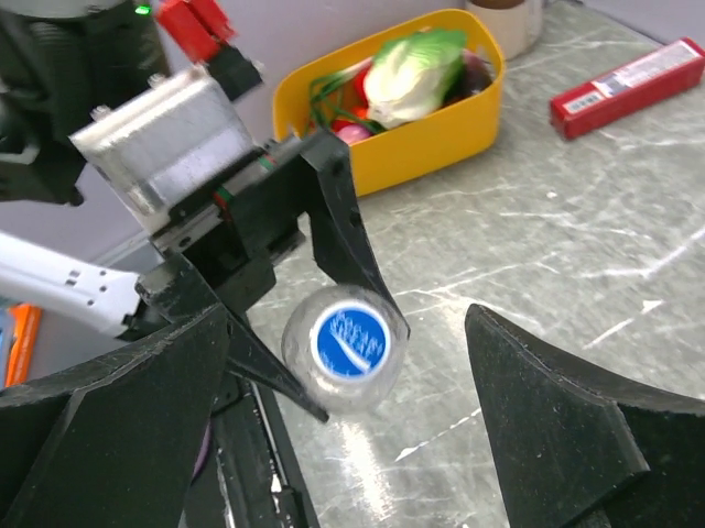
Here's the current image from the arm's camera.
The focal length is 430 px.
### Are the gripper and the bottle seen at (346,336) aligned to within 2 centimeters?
No

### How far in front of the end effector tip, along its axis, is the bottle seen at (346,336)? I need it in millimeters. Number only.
21

